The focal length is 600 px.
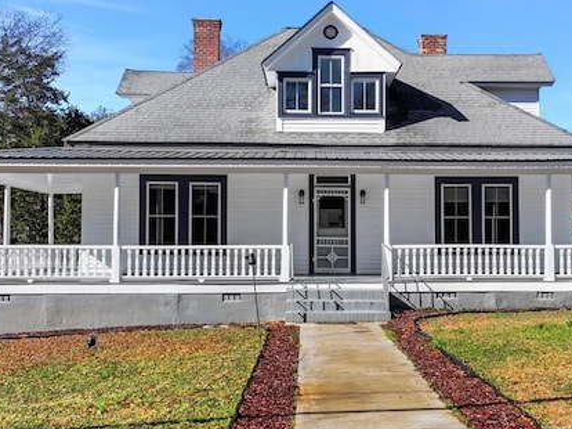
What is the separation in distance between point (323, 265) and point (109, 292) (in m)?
5.44

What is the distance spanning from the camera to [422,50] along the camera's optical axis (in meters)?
22.1

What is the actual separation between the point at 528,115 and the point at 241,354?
11.7m

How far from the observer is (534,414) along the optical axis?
5949 millimetres

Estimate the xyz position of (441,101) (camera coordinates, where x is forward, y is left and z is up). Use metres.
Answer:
(17.58, -4.62, 3.35)

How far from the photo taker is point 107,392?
7.77 m

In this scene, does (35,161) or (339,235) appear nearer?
(35,161)

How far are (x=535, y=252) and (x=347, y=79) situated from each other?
6.76m

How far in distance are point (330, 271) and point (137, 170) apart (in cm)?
555

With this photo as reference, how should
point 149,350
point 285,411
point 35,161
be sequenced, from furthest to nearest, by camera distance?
1. point 35,161
2. point 149,350
3. point 285,411

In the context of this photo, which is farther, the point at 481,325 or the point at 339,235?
the point at 339,235

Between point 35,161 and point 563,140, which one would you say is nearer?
point 35,161

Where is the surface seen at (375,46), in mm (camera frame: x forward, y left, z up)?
(16004, -2397, 4506)

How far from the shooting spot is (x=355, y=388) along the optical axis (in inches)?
291

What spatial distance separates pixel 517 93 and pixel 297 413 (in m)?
15.9

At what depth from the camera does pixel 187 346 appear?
10.8 metres

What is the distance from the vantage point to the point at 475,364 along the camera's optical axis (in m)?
8.33

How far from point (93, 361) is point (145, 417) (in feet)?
11.9

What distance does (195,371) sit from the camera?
28.6 ft

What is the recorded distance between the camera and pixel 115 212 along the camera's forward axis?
544 inches

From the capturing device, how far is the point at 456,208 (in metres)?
15.9

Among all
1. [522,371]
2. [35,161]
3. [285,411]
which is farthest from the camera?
[35,161]

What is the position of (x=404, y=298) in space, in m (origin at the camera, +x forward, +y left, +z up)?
(13.59, -2.70, -1.90)
